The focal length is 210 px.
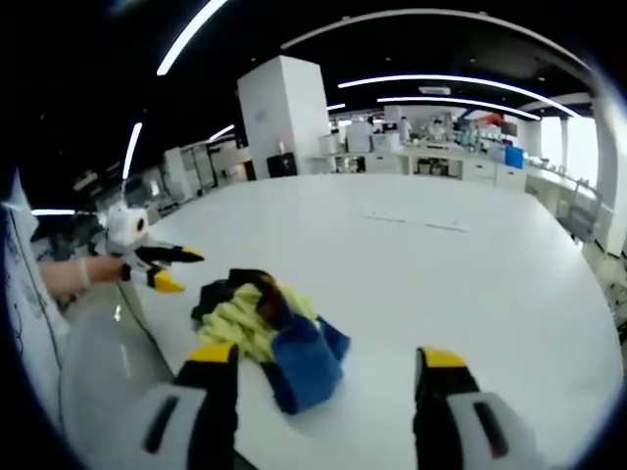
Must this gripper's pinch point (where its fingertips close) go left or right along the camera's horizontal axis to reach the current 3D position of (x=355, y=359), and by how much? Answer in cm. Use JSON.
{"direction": "right", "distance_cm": 2.6}

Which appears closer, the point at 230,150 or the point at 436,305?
the point at 436,305

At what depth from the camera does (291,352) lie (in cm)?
19.1

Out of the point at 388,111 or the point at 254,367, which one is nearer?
the point at 254,367

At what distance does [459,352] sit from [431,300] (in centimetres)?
10.0

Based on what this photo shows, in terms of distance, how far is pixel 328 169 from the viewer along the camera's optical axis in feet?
10.172

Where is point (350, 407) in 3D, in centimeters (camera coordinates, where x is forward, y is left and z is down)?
(16.9, -2.8, 16.2)

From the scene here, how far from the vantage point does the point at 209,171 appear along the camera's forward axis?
5.503 m

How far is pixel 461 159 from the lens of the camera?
1.729 metres

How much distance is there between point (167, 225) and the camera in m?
1.026

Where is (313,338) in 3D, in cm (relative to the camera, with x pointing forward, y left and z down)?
(21.0, 1.1, 9.3)

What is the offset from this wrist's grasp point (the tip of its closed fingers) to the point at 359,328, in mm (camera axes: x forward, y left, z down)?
(135, -36, 47)

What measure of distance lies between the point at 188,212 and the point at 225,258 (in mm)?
975

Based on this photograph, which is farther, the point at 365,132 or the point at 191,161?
the point at 191,161

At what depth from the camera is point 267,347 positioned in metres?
0.224

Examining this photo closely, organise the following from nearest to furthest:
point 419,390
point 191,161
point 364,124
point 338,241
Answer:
point 419,390 → point 338,241 → point 364,124 → point 191,161

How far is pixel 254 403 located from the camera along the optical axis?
0.181 meters

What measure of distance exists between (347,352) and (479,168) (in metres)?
2.423

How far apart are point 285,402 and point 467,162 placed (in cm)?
250.2

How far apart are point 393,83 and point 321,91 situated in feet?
11.416

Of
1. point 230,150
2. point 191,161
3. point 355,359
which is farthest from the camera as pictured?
point 230,150

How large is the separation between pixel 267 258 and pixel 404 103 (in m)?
7.546

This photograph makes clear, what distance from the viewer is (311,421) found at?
0.525 ft

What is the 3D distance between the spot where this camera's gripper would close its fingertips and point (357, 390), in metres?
0.114

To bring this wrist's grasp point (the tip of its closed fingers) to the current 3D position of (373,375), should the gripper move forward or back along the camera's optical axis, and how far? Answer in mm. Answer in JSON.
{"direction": "forward", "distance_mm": 71}

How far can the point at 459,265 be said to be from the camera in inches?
12.93

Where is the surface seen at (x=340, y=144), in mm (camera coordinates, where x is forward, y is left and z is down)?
(2537, -229, -1483)
